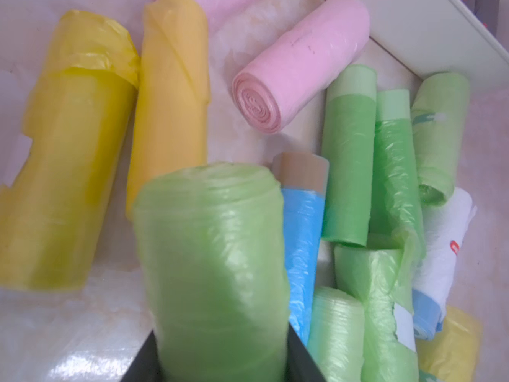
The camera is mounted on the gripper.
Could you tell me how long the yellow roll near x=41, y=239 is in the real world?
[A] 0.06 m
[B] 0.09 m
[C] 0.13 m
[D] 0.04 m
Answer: [C] 0.13 m
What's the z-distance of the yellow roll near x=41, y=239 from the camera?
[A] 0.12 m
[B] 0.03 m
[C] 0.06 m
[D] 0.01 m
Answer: [A] 0.12 m
